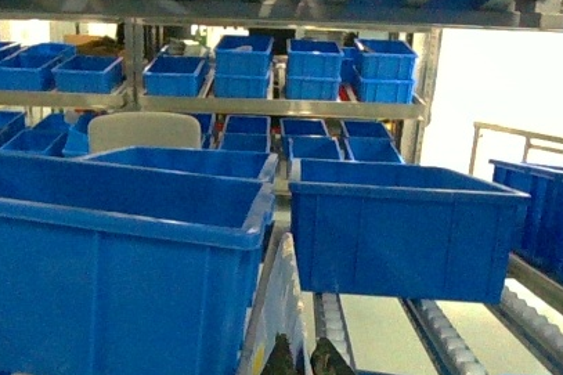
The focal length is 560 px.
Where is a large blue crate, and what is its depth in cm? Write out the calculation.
Pixel: (382, 229)
Endpoints: (292, 223), (512, 238)
Apparent span = √((512 - 292)² + (238 - 223)²) = 221 px
Real span ≈ 32.0 cm
Distance = focal length × real span / apparent span = 560 × 32.0 / 221 = 81.1 cm
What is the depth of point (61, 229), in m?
0.476
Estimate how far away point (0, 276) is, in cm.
49.9
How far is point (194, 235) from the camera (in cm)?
45.3
